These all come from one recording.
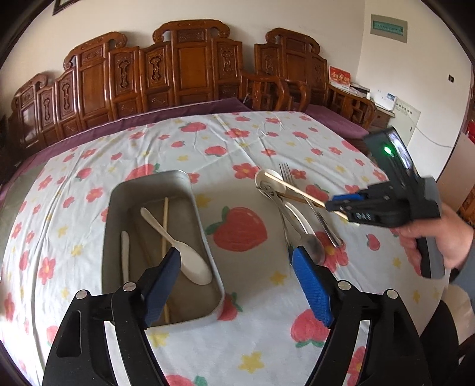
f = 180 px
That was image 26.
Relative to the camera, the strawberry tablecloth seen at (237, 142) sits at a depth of 43.9 centimetres.
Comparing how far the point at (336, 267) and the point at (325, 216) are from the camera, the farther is the point at (325, 216).
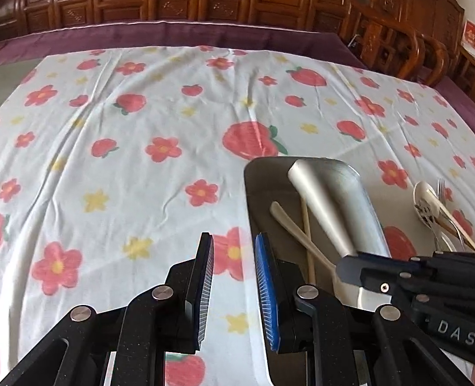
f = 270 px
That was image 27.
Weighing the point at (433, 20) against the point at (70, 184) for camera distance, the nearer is the point at (70, 184).
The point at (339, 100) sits 44.9 centimetres from the camera.
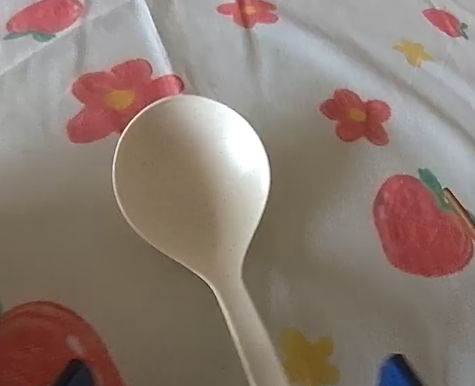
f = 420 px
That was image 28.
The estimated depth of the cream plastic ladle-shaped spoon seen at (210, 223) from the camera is 14.7 centimetres.
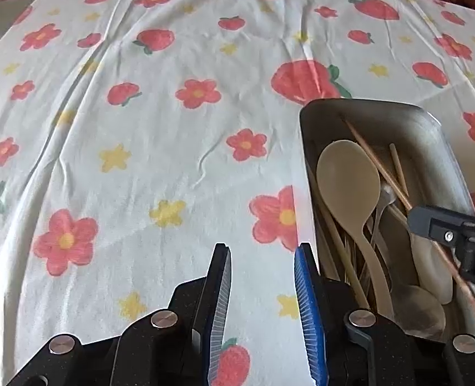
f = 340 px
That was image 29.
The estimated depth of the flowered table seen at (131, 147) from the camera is 28.7 centimetres.
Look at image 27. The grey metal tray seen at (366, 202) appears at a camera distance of 23.9 centimetres.
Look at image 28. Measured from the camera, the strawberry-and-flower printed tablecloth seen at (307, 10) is 24.0 centimetres away.
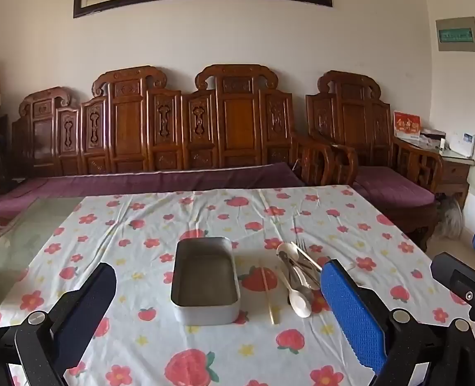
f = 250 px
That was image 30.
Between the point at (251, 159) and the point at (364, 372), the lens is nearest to the point at (364, 372).
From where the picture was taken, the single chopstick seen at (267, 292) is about 48.3 centimetres away.
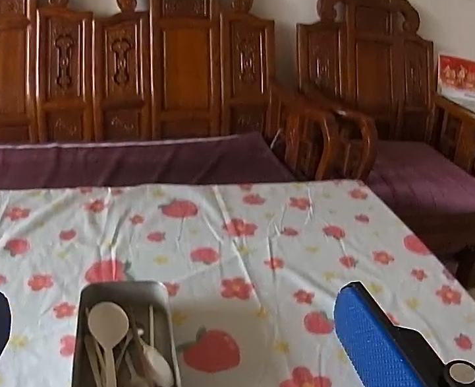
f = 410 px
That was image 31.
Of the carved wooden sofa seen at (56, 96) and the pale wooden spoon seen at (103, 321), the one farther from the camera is the carved wooden sofa.
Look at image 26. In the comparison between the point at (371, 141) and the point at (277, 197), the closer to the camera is the point at (371, 141).
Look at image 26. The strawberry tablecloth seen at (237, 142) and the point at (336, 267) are 35.4 centimetres apart.
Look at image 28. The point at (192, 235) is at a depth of 14.4 centimetres.
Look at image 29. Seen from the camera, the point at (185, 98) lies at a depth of 32.0 centimetres.
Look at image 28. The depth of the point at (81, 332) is 13.1 centimetres.
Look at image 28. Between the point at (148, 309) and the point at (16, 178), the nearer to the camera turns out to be the point at (148, 309).
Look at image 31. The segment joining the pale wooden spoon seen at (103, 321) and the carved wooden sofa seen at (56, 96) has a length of 114.1 centimetres.
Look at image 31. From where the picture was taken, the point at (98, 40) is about 136.5 centimetres away.
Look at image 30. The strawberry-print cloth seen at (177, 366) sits 32.1 centimetres from the camera.
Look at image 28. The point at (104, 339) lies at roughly 13.1 centimetres from the camera.
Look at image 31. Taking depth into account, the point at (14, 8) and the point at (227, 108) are 91.8 centimetres apart.
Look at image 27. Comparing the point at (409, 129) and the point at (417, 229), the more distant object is the point at (409, 129).
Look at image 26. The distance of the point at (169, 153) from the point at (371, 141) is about 39.1 centimetres.
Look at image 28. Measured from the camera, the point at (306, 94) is 19.8 centimetres away.
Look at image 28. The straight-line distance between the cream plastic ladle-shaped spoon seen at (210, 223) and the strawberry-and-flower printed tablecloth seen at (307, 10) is 16.2 centimetres.
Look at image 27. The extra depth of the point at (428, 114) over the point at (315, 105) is 7.2 centimetres.
